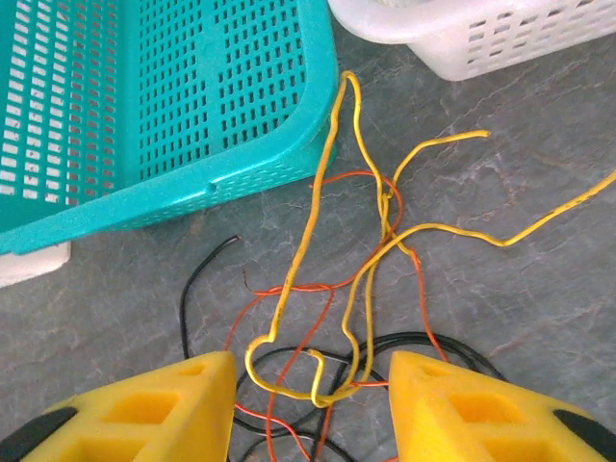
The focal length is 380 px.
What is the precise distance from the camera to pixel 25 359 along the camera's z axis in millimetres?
348

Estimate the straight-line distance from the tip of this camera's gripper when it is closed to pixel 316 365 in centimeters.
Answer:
14.8

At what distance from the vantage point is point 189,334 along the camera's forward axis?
27.7 centimetres

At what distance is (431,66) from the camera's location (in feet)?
0.675

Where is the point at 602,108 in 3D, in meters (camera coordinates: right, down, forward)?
(0.153, -0.063, 0.197)

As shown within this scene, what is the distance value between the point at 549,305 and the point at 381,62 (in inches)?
7.14

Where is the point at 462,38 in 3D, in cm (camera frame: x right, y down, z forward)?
(6.6, -8.3, 16.3)

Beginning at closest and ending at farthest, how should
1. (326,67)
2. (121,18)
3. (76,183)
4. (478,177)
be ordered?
(326,67) → (478,177) → (76,183) → (121,18)

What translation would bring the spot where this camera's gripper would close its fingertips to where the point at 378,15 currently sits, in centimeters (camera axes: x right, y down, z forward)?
(2.5, -11.5, 4.7)

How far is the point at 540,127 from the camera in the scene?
20.7cm

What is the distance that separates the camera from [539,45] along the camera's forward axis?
0.192 meters

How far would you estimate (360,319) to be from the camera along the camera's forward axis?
0.227 meters

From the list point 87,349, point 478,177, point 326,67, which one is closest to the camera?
point 326,67

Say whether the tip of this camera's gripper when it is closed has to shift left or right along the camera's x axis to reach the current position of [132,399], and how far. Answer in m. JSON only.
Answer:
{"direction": "left", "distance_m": 0.034}

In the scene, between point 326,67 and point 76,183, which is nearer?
point 326,67

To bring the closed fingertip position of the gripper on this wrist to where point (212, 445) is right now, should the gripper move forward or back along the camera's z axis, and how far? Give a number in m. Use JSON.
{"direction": "back", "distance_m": 0.019}

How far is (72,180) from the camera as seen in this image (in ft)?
0.964

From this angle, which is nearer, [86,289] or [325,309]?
[325,309]

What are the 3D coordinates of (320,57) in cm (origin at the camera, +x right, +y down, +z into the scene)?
(0.4, -6.7, 14.8)

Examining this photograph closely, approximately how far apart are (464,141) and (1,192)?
30.5cm

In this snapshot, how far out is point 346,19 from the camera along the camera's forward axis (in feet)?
0.480

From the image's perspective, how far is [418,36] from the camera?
0.442 feet

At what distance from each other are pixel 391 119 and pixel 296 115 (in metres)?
0.116

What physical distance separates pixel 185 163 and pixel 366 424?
0.232m

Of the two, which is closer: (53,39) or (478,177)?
(478,177)

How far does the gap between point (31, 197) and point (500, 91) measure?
1.055ft

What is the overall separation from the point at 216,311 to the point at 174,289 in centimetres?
4.4
